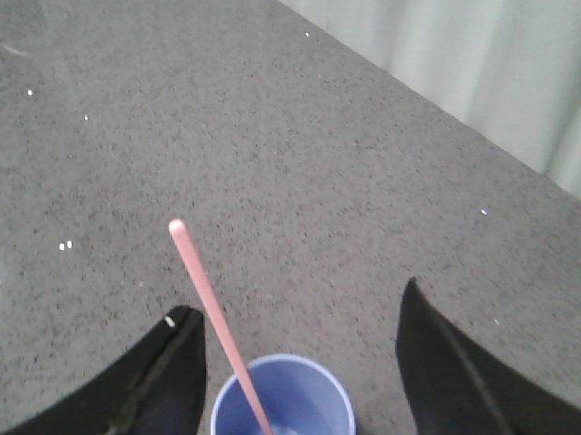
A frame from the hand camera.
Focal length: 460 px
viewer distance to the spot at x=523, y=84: 50.3 centimetres.
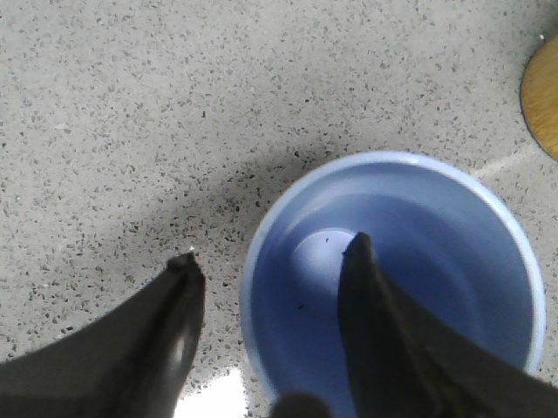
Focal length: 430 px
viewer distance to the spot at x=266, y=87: 22.9 centimetres.
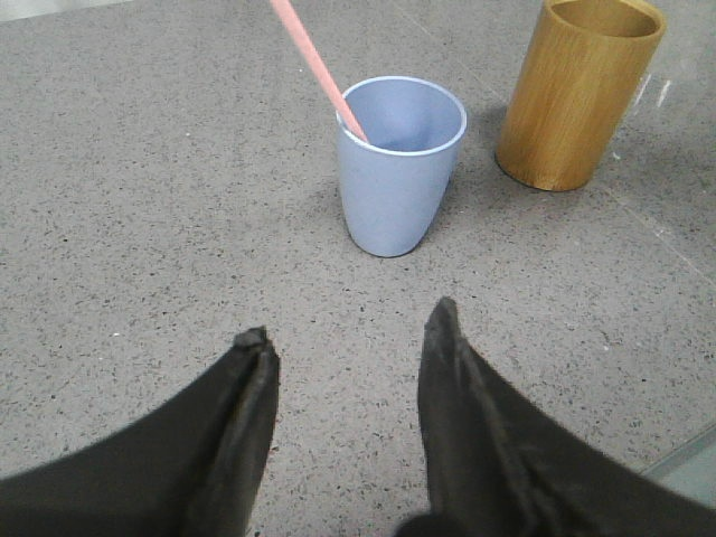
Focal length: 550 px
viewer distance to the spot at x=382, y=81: 35.1 centimetres.
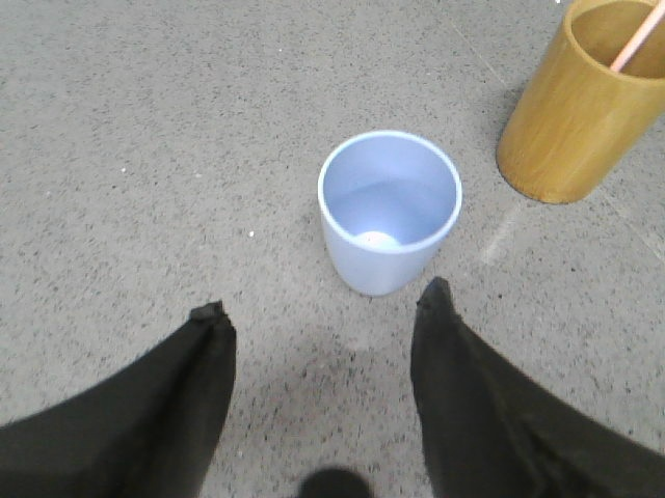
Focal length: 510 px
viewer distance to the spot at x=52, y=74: 45.7 centimetres.
